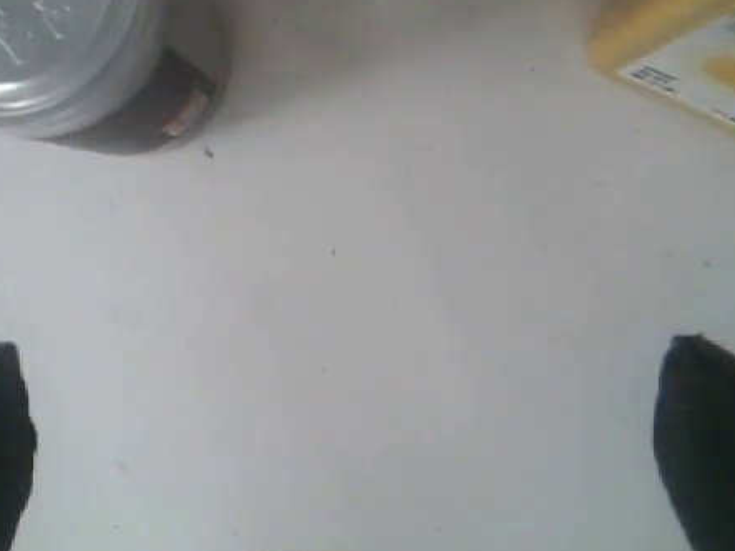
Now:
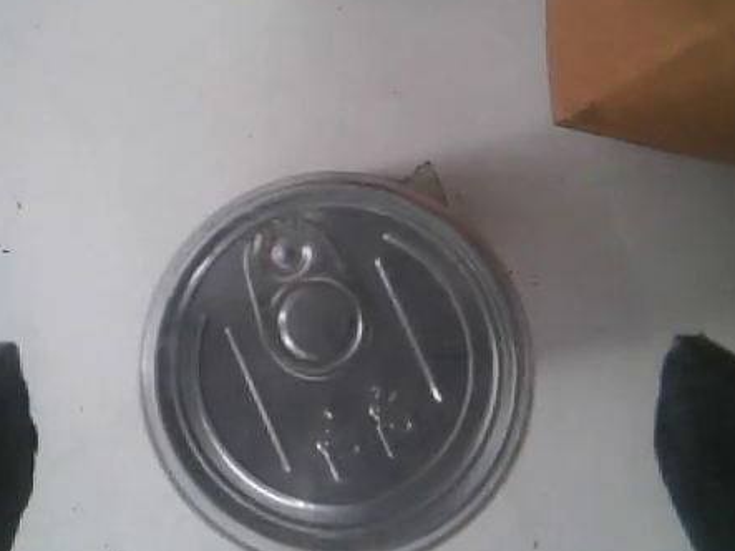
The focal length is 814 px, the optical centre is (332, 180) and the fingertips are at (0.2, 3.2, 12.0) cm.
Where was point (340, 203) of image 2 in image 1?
out of view
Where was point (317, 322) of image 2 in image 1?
out of view
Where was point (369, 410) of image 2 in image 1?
[34, 4]
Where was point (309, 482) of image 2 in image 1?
out of view
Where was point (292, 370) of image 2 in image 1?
out of view
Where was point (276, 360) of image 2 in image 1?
out of view
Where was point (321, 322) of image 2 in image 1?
out of view
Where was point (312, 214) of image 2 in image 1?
out of view
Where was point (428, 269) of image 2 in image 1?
out of view
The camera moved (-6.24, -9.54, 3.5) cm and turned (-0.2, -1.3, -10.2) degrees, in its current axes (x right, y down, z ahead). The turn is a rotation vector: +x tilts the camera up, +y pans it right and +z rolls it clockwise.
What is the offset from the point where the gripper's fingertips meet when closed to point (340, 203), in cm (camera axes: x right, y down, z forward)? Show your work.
Same point in image 1: out of view, so can't triangulate
Depth by eye ≈ 15.5 cm
Right of the camera = (x - centre x) · depth / focal length = (340 - 332) · 15.5 / 814 = 0.2 cm
Down from the camera = (y - centre y) · depth / focal length = (203 - 180) · 15.5 / 814 = 0.4 cm
From the fingertips = (right, down, depth) - fingertips = (0.2, 0.4, 15.5) - (0.2, 3.2, 12.0) = (0.0, -2.8, 3.5) cm
Between the fingers? no
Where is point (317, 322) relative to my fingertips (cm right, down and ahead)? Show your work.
Same point in image 1: out of view, so can't triangulate
Depth by eye ≈ 15.5 cm
Right of the camera = (x - centre x) · depth / focal length = (317 - 332) · 15.5 / 814 = -0.3 cm
Down from the camera = (y - centre y) · depth / focal length = (322 - 180) · 15.5 / 814 = 2.7 cm
From the fingertips = (right, down, depth) - fingertips = (-0.3, 2.7, 15.5) - (0.2, 3.2, 12.0) = (-0.5, -0.5, 3.5) cm
Between the fingers? no
